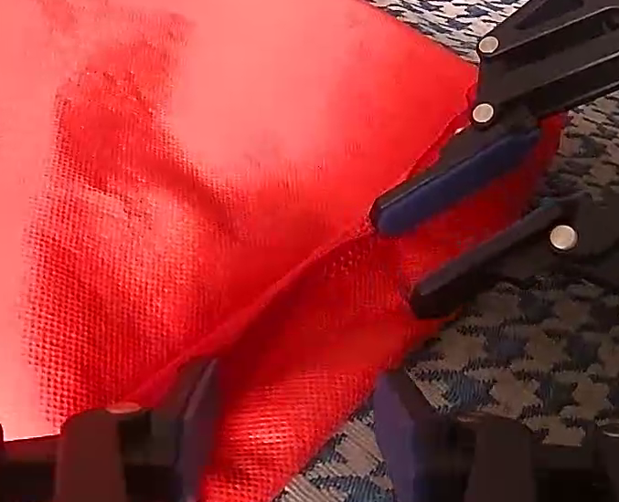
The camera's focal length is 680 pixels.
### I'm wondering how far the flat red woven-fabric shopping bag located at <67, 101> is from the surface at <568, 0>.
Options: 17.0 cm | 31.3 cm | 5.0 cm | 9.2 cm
17.0 cm

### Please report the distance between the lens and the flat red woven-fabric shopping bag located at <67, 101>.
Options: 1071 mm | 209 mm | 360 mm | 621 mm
209 mm

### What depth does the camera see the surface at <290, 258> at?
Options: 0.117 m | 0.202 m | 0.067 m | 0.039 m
0.202 m

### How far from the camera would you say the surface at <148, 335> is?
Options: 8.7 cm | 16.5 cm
16.5 cm

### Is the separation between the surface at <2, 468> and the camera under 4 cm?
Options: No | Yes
No

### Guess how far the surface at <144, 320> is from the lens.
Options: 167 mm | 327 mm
167 mm

